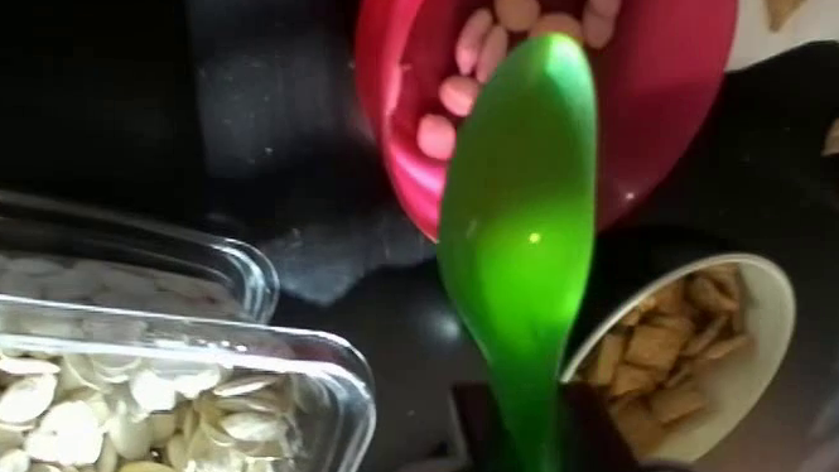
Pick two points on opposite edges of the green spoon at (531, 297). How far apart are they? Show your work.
Actual span ≈ 2.3 cm
Opposite edges: (447, 297), (582, 298)
Apparent span = √((582 - 447)² + (298 - 297)²) = 135 px
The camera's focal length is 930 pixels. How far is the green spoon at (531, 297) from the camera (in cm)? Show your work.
Depth = focal length · actual span / apparent span = 930 · 2.3 / 135 = 15.8 cm
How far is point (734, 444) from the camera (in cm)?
52.8
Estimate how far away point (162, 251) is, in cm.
29.3
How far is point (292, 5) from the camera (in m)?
0.267
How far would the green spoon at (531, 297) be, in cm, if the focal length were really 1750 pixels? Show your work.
Depth = focal length · actual span / apparent span = 1750 · 2.3 / 135 = 29.8 cm
